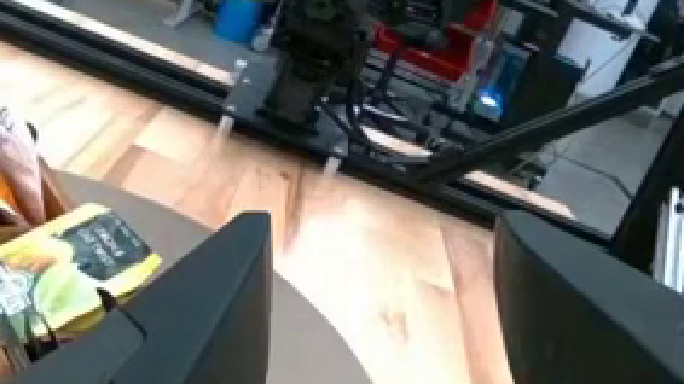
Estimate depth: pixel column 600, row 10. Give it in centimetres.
380.3 cm
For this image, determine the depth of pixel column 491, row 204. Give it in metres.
0.794 m
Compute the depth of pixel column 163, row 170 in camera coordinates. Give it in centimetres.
59.9 cm
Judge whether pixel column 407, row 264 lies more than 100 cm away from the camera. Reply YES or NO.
NO
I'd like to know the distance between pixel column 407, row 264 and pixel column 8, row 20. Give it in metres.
0.436 m
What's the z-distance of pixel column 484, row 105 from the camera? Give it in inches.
157.2 in
